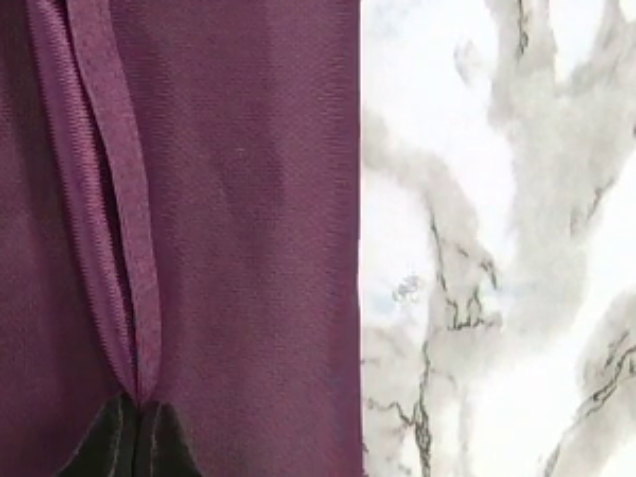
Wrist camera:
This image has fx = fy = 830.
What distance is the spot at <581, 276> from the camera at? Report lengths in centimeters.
21.1 cm

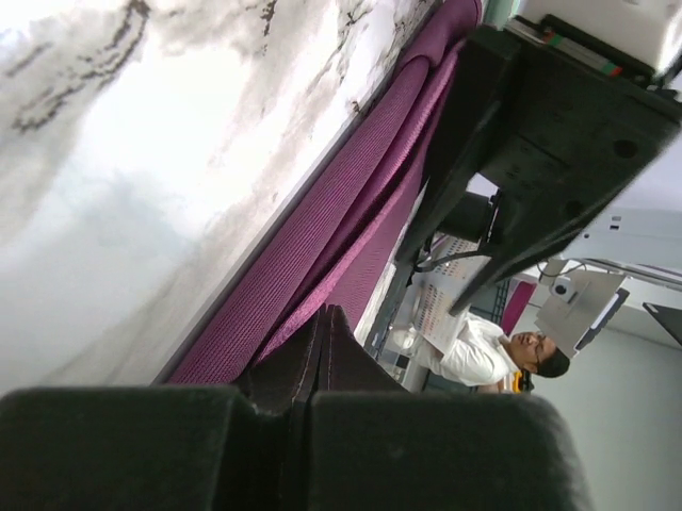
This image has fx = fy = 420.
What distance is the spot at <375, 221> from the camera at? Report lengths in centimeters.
14.4 cm

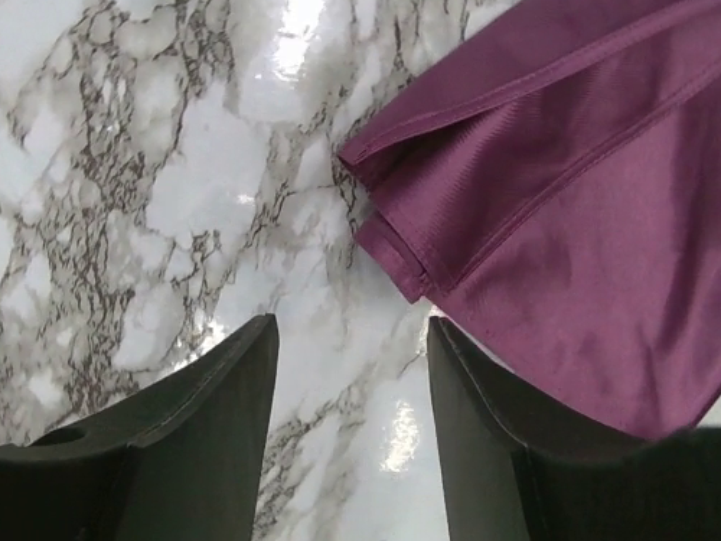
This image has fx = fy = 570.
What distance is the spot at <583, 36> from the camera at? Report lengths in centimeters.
22.8 cm

